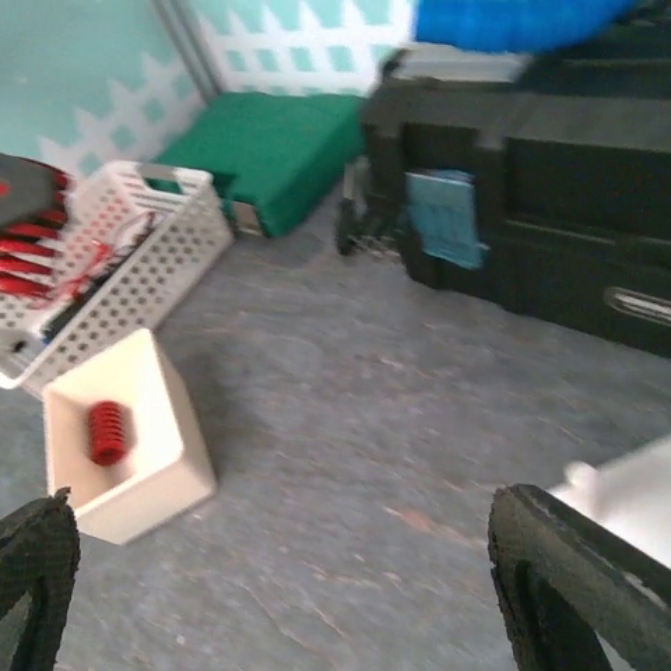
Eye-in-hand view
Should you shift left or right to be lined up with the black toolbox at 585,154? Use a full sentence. To center on the black toolbox at 585,154, the arm must translate right.
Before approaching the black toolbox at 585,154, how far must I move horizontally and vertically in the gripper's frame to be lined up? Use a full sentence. In the gripper's own frame, pointing the fingers straight at the black toolbox at 585,154 calls for a shift of 153 millimeters to the right and 32 millimeters up.
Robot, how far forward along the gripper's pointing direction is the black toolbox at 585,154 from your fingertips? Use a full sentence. Ignoring sideways offset, the black toolbox at 585,154 is ahead of the fingertips along the gripper's pointing direction by 207 millimeters.
